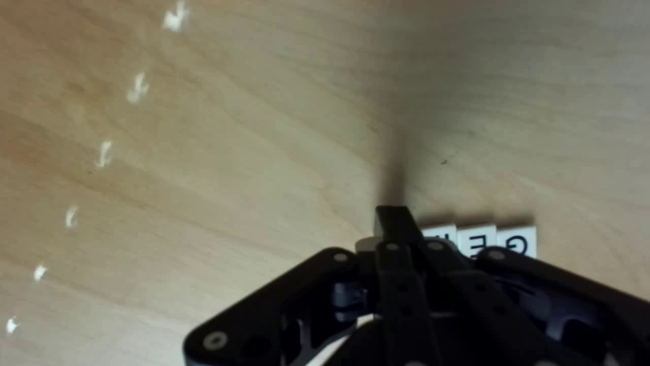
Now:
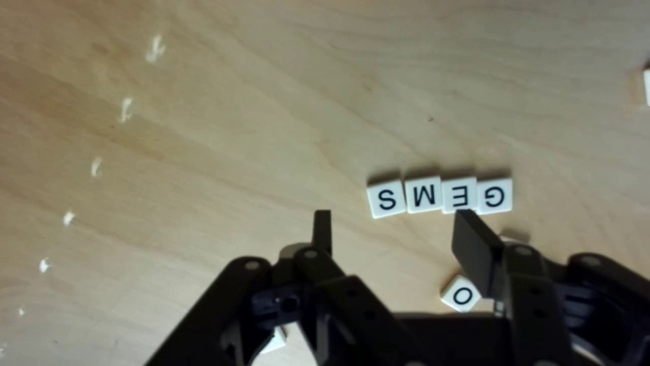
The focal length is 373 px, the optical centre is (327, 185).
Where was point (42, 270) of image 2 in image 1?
[10, 330]
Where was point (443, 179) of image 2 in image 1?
[458, 227]
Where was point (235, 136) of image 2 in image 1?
[226, 181]
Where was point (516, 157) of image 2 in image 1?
[540, 203]
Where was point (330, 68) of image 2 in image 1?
[332, 108]
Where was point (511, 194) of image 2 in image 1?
[535, 243]
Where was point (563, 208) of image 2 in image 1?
[593, 257]
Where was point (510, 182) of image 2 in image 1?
[533, 230]
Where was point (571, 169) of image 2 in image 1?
[600, 215]
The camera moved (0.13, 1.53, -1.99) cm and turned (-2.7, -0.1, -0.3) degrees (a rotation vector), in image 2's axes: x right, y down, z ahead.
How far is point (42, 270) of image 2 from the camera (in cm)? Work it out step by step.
In image 1: (10, 330)
Lens distortion: small
Without the rotation = (10, 330) rotated by (2.7, 0.1, 0.3) degrees = (16, 308)
Disparity in y = 308 - 270 = 38 px
Pixels from centre = 308 - 185 = 123 px
Depth = (focal length * move down - pixels from centre * move ahead) / disparity = (373 * 1.53 - 123 * (-1.99)) / 38 = (570.69 - (-244.77)) / 38 = 815.46 / 38 = 21.5 cm
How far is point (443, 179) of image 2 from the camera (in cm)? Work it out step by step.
In image 1: (458, 227)
Lens distortion: small
Without the rotation = (458, 227) rotated by (2.7, 0.1, 0.3) degrees = (458, 210)
Disparity in y = 210 - 179 = 31 px
Pixels from centre = 210 - 185 = 25 px
Depth = (focal length * move down - pixels from centre * move ahead) / disparity = (373 * 1.53 - 25 * (-1.99)) / 31 = (570.69 - (-49.75)) / 31 = 620.44 / 31 = 20.0 cm
